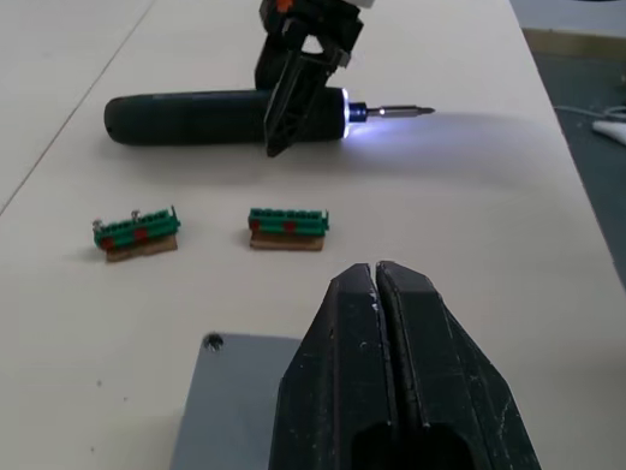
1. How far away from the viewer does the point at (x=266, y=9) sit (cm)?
Estimated at 27.0 cm.
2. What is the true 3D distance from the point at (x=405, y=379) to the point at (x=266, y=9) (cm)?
That's roughly 25.9 cm.
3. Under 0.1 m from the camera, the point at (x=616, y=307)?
no
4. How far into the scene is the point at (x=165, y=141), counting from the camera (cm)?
Maybe 32.4 cm.
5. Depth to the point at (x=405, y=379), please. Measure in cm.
Roughly 6.1 cm from the viewpoint.
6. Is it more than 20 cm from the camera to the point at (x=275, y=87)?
yes
